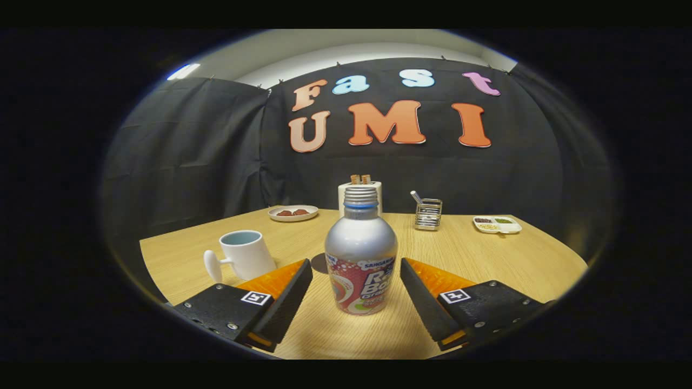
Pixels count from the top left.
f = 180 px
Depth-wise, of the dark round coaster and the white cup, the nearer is the white cup.
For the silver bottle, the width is 6.5 cm.
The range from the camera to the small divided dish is 43.9 cm.
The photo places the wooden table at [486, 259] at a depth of 27.7 cm.
